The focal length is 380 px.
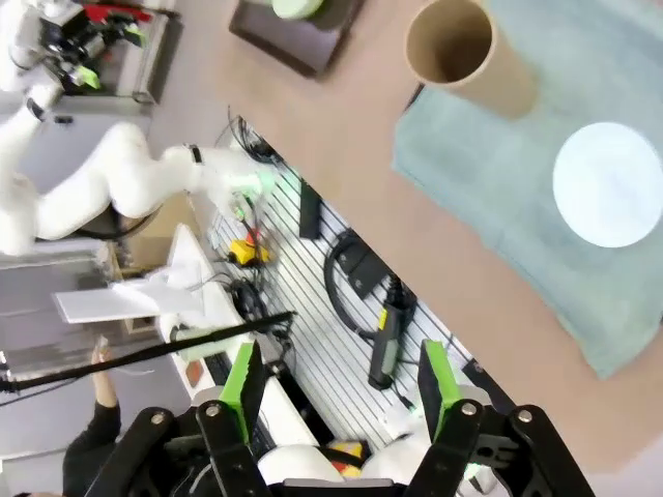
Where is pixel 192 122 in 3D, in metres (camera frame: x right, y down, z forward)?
(-1.259, -1.169, 2.982)

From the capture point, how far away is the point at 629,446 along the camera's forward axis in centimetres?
30.0

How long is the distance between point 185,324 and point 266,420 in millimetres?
512

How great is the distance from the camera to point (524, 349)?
1.320ft

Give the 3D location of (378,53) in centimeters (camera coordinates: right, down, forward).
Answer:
(6.3, -30.4, 50.5)

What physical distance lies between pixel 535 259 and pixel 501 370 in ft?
0.491

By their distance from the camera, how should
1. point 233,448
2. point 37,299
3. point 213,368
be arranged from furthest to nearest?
1. point 37,299
2. point 213,368
3. point 233,448

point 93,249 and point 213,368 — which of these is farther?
point 93,249

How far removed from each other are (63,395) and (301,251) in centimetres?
260.8

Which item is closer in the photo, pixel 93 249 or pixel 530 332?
pixel 530 332

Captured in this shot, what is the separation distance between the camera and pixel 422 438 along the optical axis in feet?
1.609

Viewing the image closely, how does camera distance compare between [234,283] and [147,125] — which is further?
[147,125]

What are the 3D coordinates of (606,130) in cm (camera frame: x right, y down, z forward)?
(28.1, -13.1, 30.5)

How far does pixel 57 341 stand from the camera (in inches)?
98.48

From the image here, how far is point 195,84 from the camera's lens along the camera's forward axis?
115.28 inches

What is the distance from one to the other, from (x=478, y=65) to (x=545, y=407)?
405 millimetres

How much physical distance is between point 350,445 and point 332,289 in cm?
36.5

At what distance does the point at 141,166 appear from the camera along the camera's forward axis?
74.5 centimetres

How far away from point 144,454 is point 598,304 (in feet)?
1.318

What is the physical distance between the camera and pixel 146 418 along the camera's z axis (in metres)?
0.092

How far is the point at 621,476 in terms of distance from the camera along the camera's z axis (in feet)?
1.028

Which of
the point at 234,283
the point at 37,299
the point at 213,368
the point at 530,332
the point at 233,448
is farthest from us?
the point at 37,299

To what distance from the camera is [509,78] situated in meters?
0.278
